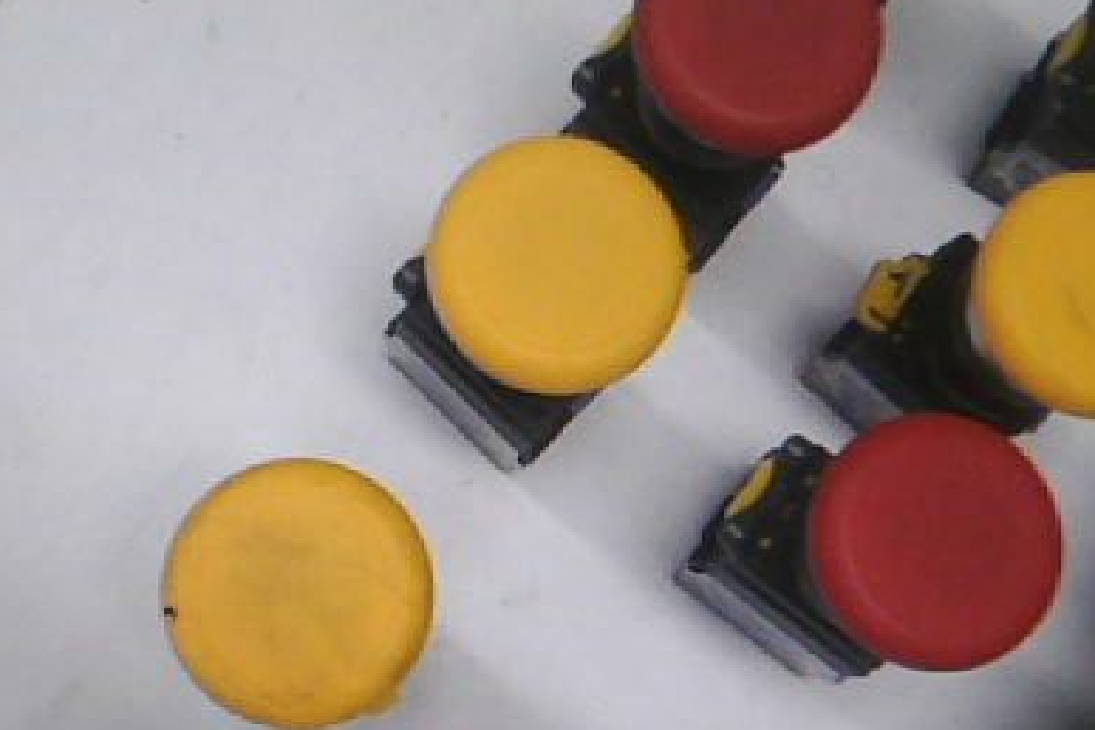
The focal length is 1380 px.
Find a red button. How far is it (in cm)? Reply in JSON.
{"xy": [759, 18], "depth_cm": 20.8}
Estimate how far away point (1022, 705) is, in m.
0.280
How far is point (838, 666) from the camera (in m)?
0.248
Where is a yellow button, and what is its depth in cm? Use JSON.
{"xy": [558, 250], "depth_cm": 20.1}
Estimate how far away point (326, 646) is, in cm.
19.3
